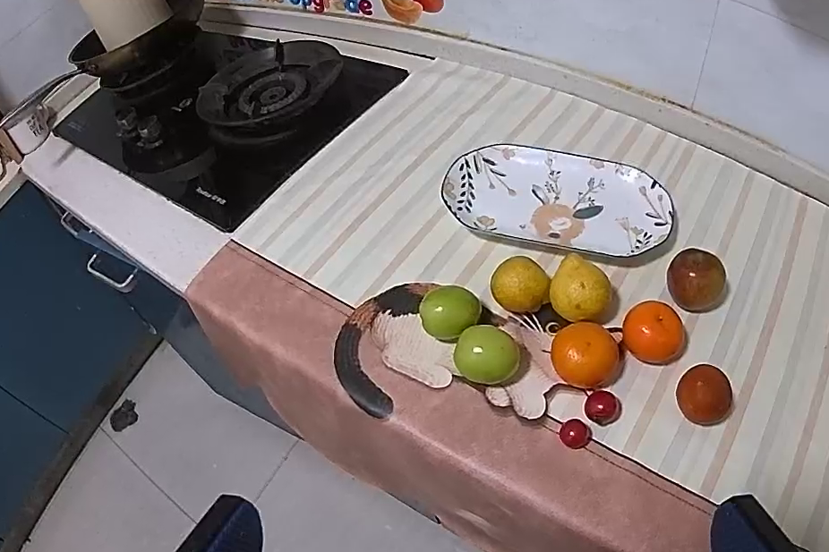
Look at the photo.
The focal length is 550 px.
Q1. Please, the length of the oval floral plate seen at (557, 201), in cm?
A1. Estimated 28.1 centimetres.

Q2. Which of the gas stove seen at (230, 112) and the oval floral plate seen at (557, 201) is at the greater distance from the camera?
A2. That's the gas stove.

